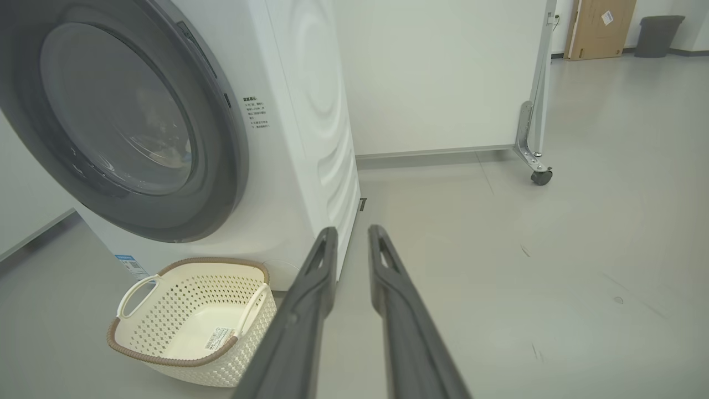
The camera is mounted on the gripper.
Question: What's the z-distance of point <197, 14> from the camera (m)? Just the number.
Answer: 0.331

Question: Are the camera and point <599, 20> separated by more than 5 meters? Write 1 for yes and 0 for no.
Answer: 0

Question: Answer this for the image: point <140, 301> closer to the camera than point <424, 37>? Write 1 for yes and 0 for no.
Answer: 1

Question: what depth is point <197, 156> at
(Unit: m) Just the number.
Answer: 0.434

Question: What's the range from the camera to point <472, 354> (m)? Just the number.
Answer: 0.493

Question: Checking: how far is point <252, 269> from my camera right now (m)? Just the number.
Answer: 0.579

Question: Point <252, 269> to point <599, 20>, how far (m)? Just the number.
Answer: 3.260

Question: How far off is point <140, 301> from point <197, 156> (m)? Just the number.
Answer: 0.358

